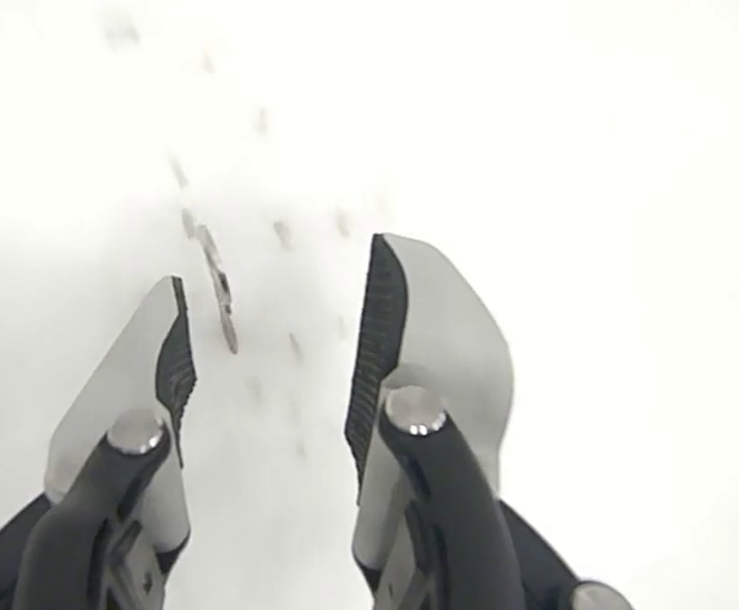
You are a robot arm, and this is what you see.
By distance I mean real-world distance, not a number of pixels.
[request] Distance of the point at <454, 154> relative to the point at <573, 193>?
[reply] 4 cm
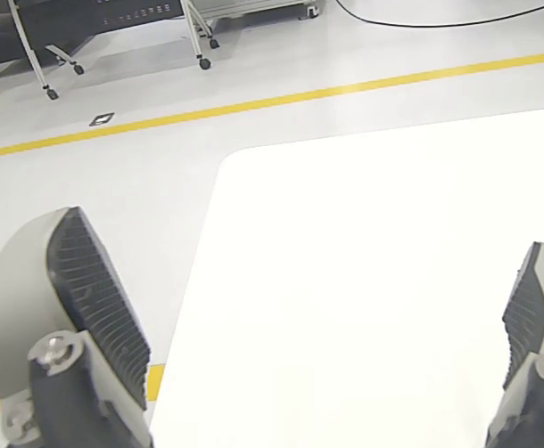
[request] Distance of the point at <159, 216> relative to the point at <259, 27>?
[reply] 209 cm
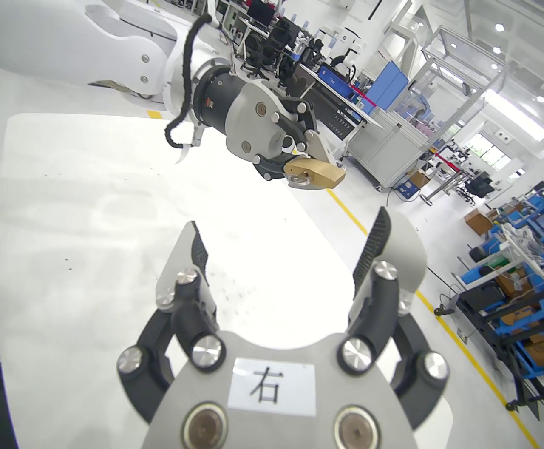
[request] Distance of the padlock located at <317, 175> relative to the point at <420, 139>?
[reply] 342 cm
